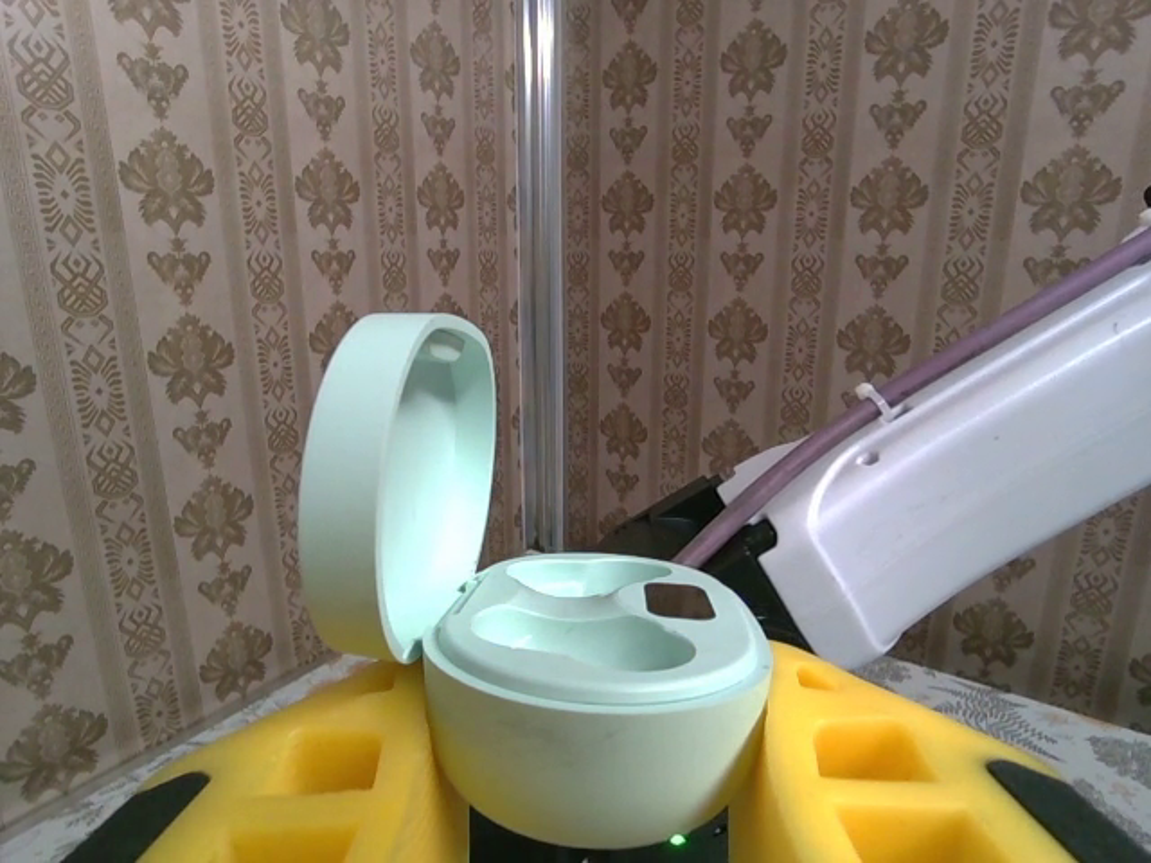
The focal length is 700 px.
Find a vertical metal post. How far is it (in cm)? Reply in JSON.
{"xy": [549, 444], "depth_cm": 91.9}
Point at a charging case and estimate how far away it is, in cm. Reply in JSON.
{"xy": [597, 682], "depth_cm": 6.3}
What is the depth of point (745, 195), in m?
0.72
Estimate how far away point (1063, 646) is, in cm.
64.1
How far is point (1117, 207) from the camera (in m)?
0.56
